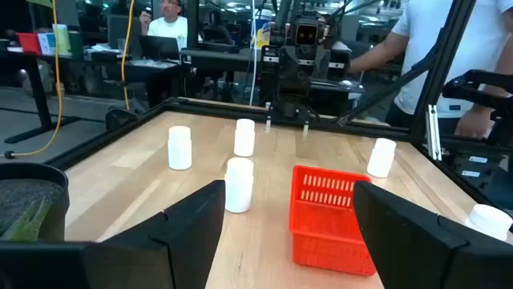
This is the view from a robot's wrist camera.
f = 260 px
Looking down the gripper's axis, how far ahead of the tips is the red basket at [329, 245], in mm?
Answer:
129 mm
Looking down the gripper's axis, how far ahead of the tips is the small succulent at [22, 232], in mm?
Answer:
27 mm
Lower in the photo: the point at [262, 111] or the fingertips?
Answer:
The fingertips
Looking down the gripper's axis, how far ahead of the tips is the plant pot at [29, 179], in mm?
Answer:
126 mm
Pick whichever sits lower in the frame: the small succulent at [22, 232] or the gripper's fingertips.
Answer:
The small succulent at [22, 232]
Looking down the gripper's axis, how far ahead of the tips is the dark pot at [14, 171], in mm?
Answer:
127 mm
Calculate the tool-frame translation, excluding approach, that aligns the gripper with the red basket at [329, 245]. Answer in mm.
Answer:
65 mm to the right and 138 mm down
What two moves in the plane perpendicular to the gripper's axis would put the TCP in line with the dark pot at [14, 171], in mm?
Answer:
245 mm to the left and 50 mm down
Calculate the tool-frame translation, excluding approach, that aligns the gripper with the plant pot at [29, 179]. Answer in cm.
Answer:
23.4 cm to the left and 5.8 cm down
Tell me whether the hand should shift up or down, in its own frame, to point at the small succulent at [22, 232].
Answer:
Down
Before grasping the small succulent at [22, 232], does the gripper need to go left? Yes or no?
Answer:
Yes
